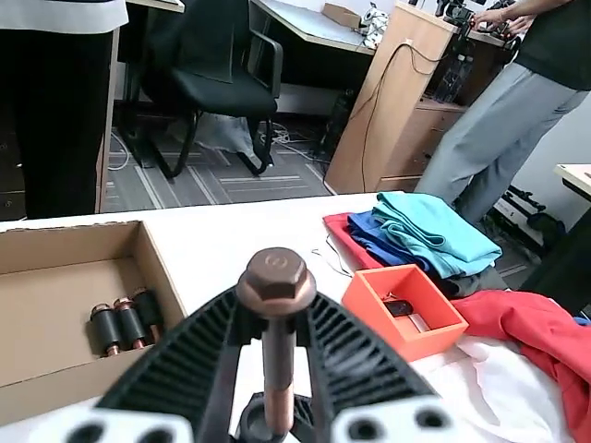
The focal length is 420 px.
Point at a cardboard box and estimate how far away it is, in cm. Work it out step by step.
Pixel: (62, 271)
Edge pixels: (82, 226), (94, 396)
Apparent size = sqrt((94 - 82)**2 + (396 - 226)**2) = 170 px
Actual size ~ 16.0 cm
Distance from the camera = focal length * actual size / apparent size = 420 * 16.0 / 170 = 39.5 cm
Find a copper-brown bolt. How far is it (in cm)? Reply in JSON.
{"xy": [275, 286], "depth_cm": 11.3}
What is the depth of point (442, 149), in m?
1.565
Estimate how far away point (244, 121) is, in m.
2.180
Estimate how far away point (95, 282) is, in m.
0.418
